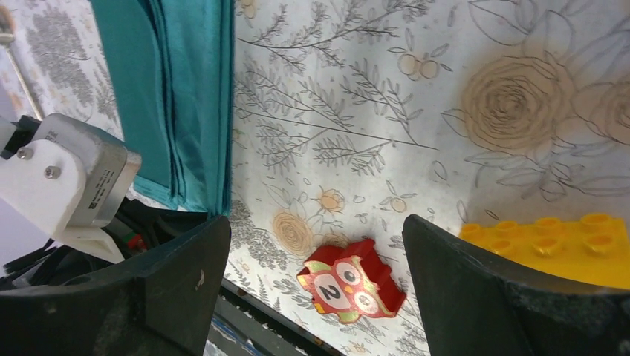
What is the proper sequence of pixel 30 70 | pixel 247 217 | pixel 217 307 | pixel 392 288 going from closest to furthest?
1. pixel 392 288
2. pixel 247 217
3. pixel 217 307
4. pixel 30 70

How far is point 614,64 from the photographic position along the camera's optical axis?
0.111 metres

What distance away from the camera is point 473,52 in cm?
13.4

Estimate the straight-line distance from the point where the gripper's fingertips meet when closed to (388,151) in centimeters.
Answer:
5.8

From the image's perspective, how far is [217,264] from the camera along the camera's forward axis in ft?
0.421

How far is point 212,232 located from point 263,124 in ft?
0.373

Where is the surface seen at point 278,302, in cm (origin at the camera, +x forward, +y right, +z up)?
(30.7, -3.7, -11.6)

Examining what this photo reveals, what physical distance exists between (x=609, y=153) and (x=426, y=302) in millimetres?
91

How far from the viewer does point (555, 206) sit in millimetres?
139

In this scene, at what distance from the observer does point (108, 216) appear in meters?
0.164

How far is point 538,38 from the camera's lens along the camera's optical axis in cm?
12.0

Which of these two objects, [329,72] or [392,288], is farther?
[392,288]

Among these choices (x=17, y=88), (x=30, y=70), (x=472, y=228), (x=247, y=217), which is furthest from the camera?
(x=17, y=88)

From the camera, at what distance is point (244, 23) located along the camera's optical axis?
0.639 ft

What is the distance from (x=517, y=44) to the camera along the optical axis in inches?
4.89

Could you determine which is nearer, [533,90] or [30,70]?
[533,90]

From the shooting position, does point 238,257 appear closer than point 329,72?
No

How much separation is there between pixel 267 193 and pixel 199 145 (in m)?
0.073

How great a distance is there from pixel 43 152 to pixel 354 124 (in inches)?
5.72

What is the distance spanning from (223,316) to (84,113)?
0.303 meters

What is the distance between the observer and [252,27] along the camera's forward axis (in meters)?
0.193

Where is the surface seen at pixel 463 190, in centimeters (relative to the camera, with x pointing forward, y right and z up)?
(16.0, 7.3, -0.5)

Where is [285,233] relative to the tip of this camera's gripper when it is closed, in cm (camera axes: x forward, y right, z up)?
(10.7, -2.5, -2.3)

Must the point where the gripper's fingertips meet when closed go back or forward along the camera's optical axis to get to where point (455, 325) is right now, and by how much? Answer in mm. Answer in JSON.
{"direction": "back", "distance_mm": 56}

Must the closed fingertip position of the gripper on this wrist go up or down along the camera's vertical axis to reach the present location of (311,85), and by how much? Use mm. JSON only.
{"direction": "up", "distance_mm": 74}

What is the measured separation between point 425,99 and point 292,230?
0.143 metres

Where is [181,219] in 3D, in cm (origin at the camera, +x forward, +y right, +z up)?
(25.2, -10.7, -3.0)
